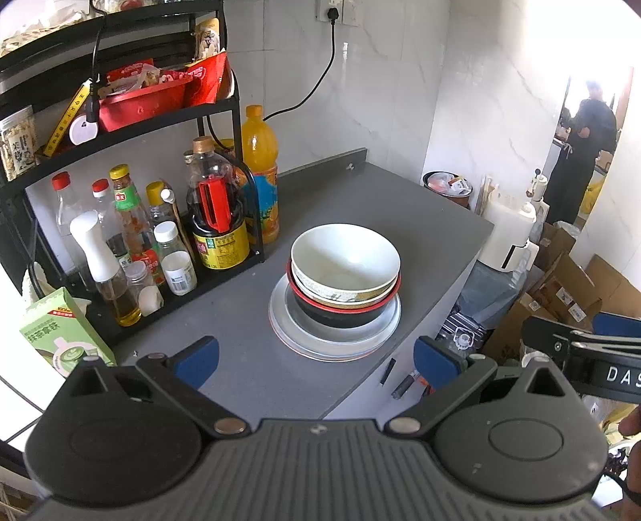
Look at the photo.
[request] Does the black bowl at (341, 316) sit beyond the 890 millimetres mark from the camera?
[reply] No.
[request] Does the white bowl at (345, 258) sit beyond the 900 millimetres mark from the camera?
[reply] No.
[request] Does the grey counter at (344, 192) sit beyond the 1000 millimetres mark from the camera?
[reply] No.
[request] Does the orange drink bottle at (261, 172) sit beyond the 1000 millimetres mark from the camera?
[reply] No.
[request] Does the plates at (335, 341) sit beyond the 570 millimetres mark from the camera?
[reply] No.
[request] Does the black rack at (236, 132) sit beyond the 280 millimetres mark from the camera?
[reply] Yes.
